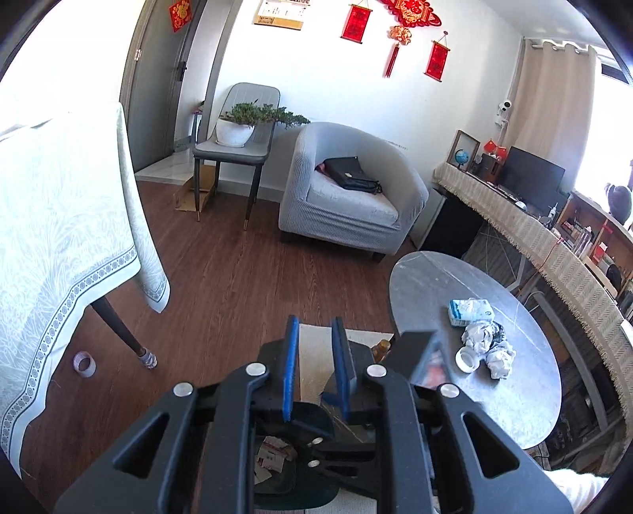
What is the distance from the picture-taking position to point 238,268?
1.083 m

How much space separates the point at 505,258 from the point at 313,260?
1.384m

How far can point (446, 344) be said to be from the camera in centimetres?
29.9

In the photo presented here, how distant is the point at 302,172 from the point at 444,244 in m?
1.272

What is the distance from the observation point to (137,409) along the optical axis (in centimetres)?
46.5

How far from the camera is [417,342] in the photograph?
0.146 m

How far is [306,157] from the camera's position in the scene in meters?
0.987

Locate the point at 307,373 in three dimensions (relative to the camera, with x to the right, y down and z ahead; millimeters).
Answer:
(-23, 373, 757)

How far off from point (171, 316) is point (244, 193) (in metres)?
1.173

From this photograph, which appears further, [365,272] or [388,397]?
[365,272]

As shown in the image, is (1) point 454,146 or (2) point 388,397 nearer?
(2) point 388,397

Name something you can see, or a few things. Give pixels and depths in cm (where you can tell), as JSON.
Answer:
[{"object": "white lid", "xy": [467, 360], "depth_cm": 27.7}, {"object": "grey armchair", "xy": [348, 194], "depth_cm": 118.4}, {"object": "tape roll", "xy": [84, 364]}, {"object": "round grey table", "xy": [435, 285], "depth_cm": 41.9}, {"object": "blue-white tissue pack", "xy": [470, 310], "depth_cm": 33.0}, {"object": "cloth-covered table", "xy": [59, 237]}]

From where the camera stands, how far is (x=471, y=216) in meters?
1.549

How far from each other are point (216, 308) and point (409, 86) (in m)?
1.776

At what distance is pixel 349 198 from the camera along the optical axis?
1148 mm

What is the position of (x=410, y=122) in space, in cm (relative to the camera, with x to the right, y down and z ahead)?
(68.6, -99.3, 142.6)

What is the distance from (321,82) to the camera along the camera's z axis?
126.7cm

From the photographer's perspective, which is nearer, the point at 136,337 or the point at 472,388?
the point at 472,388
